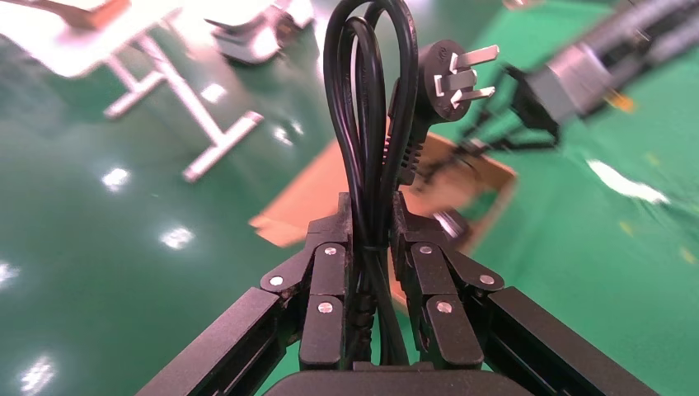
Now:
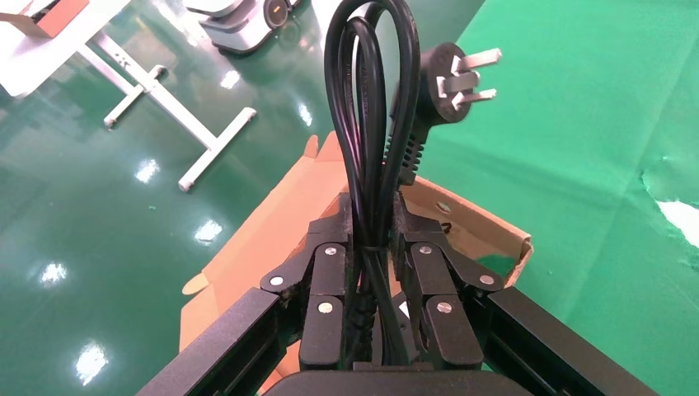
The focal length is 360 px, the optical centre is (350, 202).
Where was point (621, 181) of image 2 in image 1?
[568, 157]
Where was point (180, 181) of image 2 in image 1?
[185, 172]
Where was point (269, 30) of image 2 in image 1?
[277, 47]
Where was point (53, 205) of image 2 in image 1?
[49, 188]
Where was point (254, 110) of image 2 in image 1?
[260, 115]
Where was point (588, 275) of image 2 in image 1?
[547, 209]
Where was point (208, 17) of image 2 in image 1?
[222, 30]
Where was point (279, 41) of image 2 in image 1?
[285, 58]
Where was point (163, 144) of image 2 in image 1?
[168, 139]
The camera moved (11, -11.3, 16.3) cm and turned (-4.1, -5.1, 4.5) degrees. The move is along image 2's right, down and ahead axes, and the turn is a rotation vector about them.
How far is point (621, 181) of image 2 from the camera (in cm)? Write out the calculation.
Same point in image 1: (568, 157)
Lens distortion: small
With the camera's turn undone = (568, 157) rotated by (4.1, 5.1, -4.5) degrees = (612, 107)
Disparity in y = 107 - 181 = -74 px
Pixels from centre = 107 - 202 = -95 px
Depth = (focal length * move down - pixels from centre * move ahead) / disparity = (360 * (-11.3) - (-95) * 16.3) / (-74) = (-4068 - (-1548.5)) / (-74) = -2519.5 / (-74) = 34.0 cm
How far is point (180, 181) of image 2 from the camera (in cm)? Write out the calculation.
Same point in image 1: (185, 172)
Lens distortion: small
With the camera's turn undone = (185, 172) rotated by (4.1, 5.1, -4.5) degrees = (219, 159)
Disparity in x = 219 - 180 = 39 px
Pixels from centre = 219 - 350 = -131 px
Depth = (focal length * move right - pixels from centre * move ahead) / disparity = (360 * 11 - (-131) * 16.3) / 39 = (3960 - (-2135.3)) / 39 = 6095.3 / 39 = 156.3 cm
